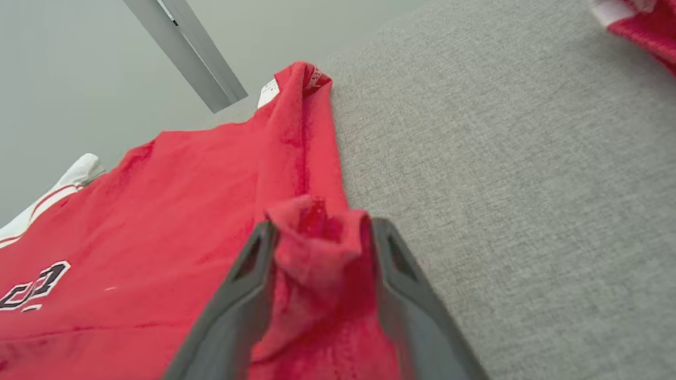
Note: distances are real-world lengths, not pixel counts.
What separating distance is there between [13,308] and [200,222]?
0.15 meters

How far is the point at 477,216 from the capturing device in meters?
0.14

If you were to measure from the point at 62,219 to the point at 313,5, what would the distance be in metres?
0.45

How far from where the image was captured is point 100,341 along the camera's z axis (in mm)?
165

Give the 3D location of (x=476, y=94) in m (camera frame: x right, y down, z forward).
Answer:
(0.068, -0.047, 0.190)

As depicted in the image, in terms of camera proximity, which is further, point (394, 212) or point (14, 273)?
point (14, 273)

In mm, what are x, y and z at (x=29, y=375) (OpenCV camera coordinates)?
(-158, 96, 173)

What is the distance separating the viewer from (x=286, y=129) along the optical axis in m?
0.20

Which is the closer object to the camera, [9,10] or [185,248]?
[185,248]

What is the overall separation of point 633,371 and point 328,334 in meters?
0.08

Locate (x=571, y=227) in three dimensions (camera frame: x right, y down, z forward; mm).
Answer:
(77, 12, 127)

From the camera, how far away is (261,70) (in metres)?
0.60

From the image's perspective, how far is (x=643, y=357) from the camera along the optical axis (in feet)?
0.32

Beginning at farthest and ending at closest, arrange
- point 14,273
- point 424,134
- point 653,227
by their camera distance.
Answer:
point 14,273 → point 424,134 → point 653,227

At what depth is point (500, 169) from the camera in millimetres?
153

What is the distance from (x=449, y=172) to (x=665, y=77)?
0.296ft

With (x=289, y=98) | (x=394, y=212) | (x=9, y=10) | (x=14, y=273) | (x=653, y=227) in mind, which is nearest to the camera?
(x=653, y=227)

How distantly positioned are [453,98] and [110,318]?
20.2 cm

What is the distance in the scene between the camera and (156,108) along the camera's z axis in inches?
24.59

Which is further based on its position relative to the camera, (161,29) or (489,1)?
(161,29)

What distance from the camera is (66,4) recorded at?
19.73 inches

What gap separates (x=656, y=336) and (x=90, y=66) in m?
0.70

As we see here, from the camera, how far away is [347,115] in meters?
0.22
